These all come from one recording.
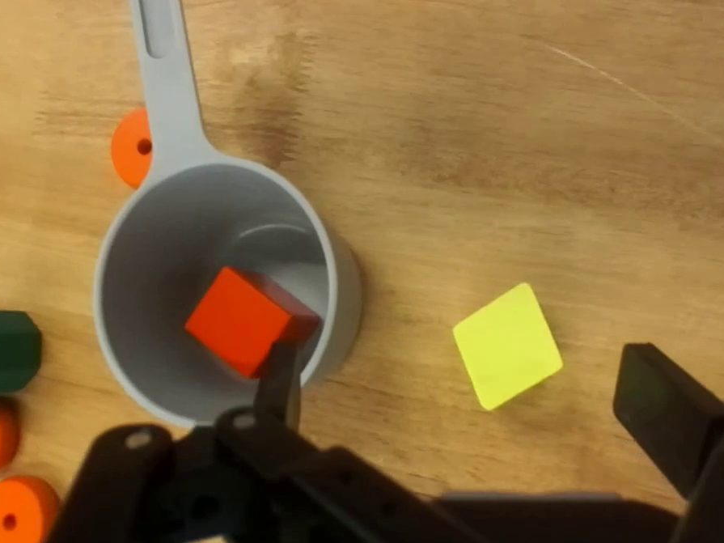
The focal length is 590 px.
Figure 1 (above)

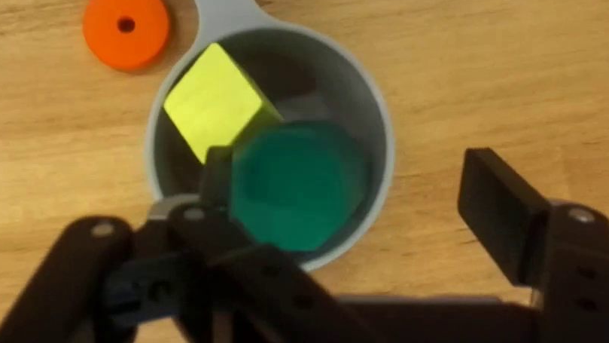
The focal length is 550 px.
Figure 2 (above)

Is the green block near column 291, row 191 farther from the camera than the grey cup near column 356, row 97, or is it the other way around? My answer is the grey cup.
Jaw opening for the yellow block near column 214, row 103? The yellow block near column 214, row 103: about 3.0 cm.
